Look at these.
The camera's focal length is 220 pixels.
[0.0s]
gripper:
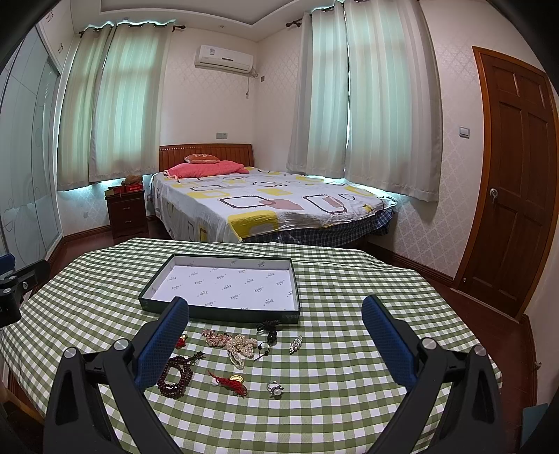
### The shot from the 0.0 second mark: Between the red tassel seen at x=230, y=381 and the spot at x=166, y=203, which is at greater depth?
The spot at x=166, y=203

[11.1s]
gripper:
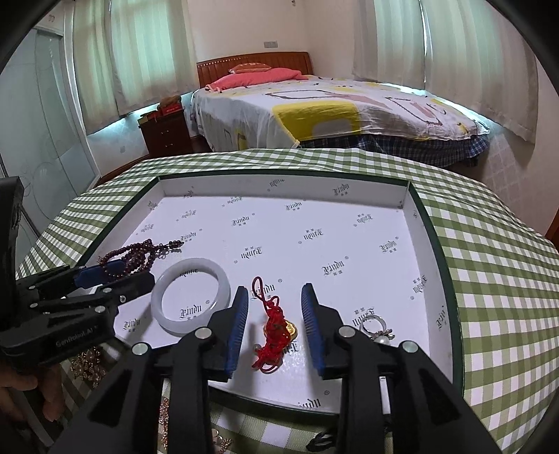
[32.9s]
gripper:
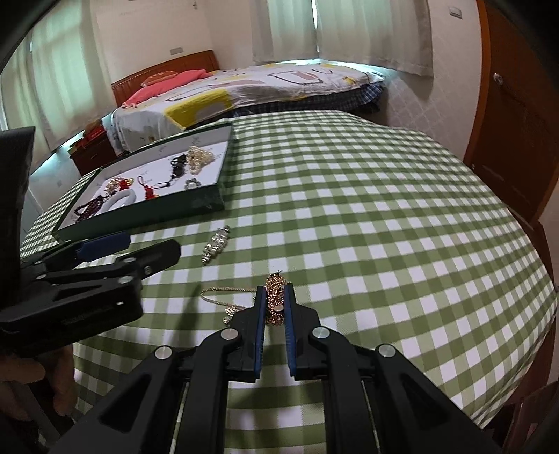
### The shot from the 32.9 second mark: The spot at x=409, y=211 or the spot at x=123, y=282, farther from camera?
The spot at x=409, y=211

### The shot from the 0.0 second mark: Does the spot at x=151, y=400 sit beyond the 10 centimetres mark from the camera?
Yes

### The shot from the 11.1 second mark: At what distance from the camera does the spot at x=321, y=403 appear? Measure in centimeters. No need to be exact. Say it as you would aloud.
Ten centimetres

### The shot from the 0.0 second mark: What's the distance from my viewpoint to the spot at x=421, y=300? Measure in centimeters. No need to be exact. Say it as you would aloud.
Forty-five centimetres

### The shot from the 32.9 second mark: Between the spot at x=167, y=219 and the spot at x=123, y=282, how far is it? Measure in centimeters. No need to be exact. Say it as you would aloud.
Seventeen centimetres

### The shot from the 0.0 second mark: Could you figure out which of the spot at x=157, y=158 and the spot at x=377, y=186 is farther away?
The spot at x=157, y=158

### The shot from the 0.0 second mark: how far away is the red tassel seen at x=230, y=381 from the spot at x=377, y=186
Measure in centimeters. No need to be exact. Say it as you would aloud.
One hundred seventy-five centimetres

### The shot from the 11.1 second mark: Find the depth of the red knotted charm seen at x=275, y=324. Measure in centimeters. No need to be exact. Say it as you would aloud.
Twelve centimetres

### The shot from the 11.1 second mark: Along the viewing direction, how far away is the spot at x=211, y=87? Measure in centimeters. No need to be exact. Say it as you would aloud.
One hundred sixty-one centimetres

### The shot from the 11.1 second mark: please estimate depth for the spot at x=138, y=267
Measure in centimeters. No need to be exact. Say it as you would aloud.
Eighteen centimetres

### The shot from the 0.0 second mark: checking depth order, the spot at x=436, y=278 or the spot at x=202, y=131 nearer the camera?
The spot at x=436, y=278

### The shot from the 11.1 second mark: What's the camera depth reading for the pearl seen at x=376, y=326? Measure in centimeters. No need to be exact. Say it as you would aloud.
Thirteen centimetres

